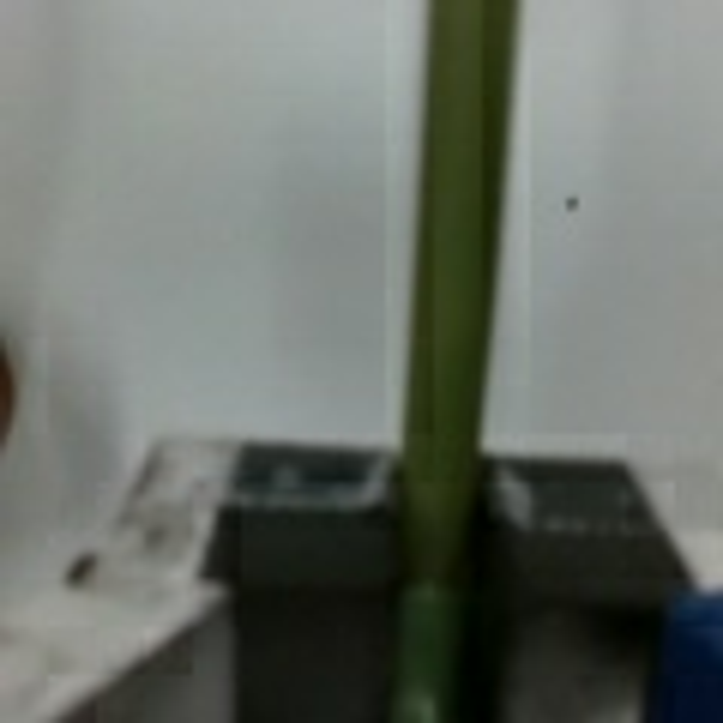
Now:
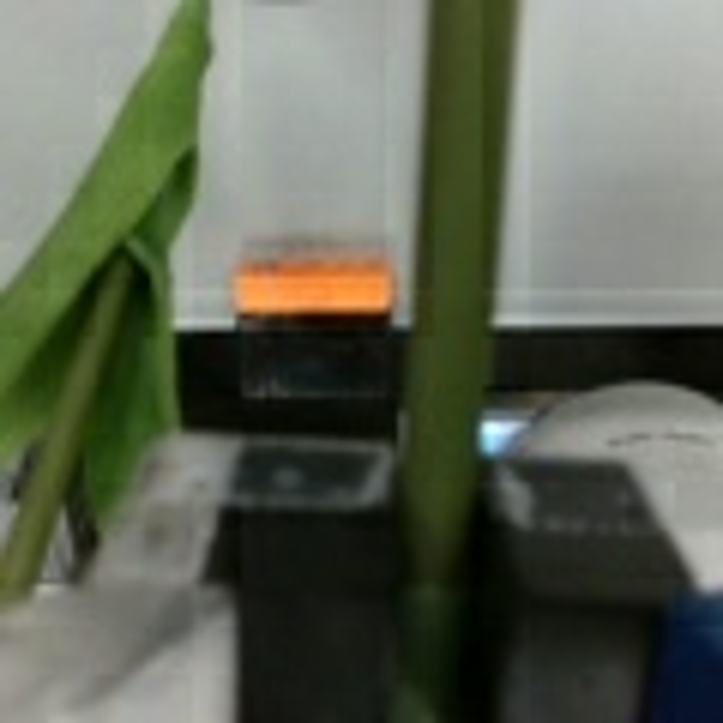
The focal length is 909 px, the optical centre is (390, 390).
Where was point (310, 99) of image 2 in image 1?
out of view
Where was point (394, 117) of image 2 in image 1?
out of view
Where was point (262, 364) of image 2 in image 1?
out of view
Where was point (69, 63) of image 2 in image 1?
out of view
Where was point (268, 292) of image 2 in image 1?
out of view
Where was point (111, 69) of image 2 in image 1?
out of view
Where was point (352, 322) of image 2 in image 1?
out of view
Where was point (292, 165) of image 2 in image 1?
out of view
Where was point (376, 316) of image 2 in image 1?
out of view
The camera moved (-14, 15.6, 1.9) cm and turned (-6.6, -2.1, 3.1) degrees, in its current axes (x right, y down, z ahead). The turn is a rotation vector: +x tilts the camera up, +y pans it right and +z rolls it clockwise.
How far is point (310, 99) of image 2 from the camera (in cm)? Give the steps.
Same point in image 1: out of view, so can't triangulate
Depth ~ 31.9 cm
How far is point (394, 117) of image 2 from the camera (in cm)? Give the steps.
Same point in image 1: out of view, so can't triangulate
Depth ~ 32.1 cm
